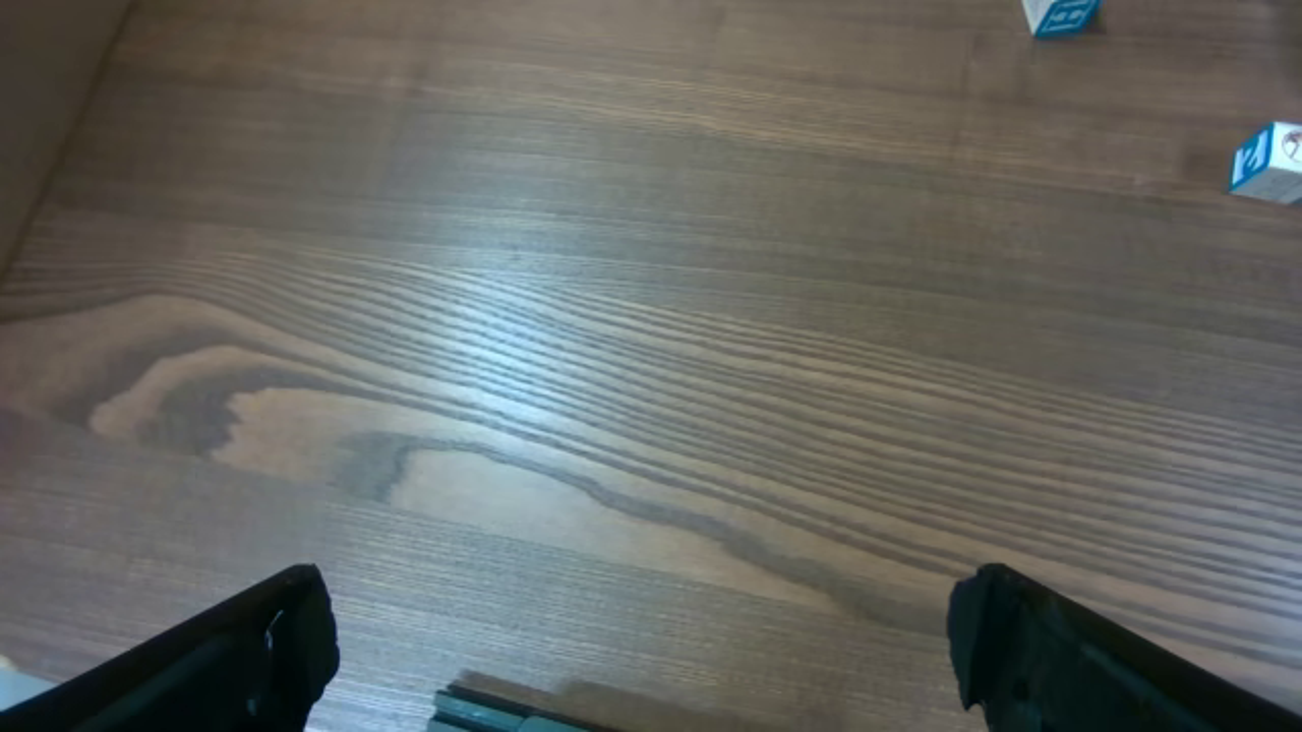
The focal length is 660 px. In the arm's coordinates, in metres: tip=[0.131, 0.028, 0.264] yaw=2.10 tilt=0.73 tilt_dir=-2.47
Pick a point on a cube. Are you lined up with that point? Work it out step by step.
Cube: pixel (1268, 159)
Going straight down, the gripper lands at: (710, 562)
Gap right in the image ≈ 0.300 m
Gap up in the image ≈ 0.210 m
Image right, in the arm's axes = (cos(yaw), sin(yaw)) = (cos(2.10), sin(2.10)) = (-0.505, 0.863)
Image up, in the arm's axes = (-sin(yaw), cos(yaw)) = (-0.863, -0.505)
Move = gap right × image right + gap up × image up = 0.300 × (-0.505, 0.863) + 0.210 × (-0.863, -0.505) = (-0.333, 0.153) m
Target = tip + move = (0.131, 0.028) + (-0.333, 0.153) = (-0.202, 0.181) m
Distance to move = √((-0.333)² + 0.153²) = 0.366 m
Lined up (within 0.02 m)? 0.366 ≥ 0.02, so no
